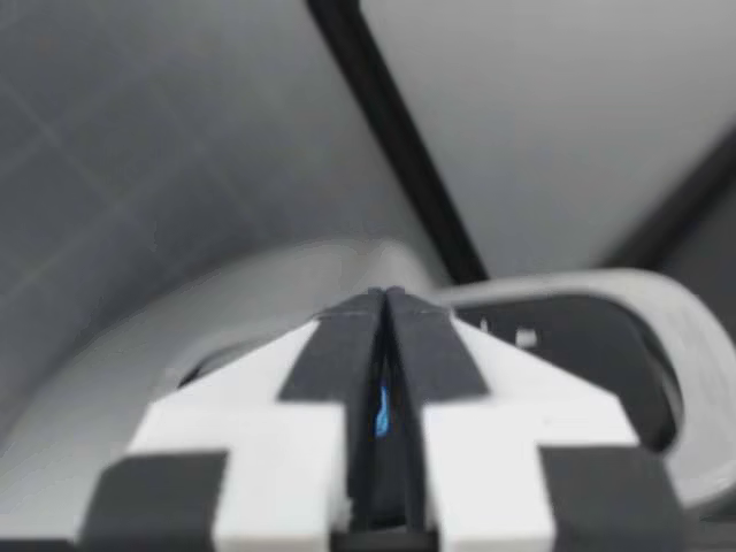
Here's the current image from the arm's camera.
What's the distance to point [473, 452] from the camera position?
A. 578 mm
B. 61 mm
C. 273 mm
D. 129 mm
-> B
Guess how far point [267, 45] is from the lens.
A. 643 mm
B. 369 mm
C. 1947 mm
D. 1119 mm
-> B
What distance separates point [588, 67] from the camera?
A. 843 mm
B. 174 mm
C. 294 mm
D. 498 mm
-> D
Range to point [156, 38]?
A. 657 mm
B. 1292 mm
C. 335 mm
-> C
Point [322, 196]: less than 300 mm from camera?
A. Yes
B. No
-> B
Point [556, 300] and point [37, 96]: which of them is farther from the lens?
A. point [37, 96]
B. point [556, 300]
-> A
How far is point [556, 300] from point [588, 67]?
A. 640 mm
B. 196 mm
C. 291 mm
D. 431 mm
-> C
